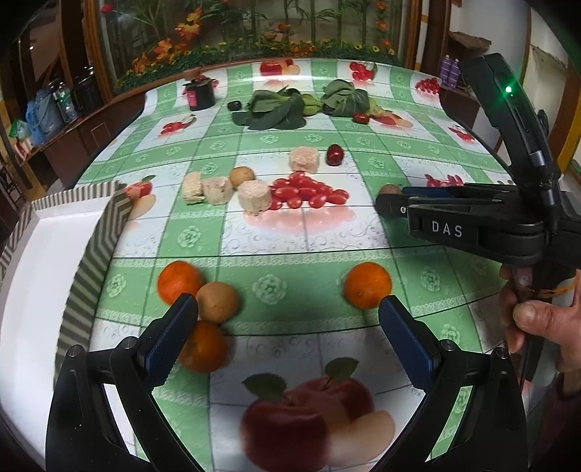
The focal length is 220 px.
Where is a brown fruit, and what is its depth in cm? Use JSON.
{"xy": [241, 177], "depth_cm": 19.5}
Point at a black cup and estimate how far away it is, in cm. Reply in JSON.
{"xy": [200, 94], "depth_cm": 34.7}
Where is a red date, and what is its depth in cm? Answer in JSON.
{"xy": [334, 154], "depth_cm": 22.3}
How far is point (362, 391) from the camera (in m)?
0.10
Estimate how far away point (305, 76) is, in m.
0.42
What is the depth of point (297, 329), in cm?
13.3
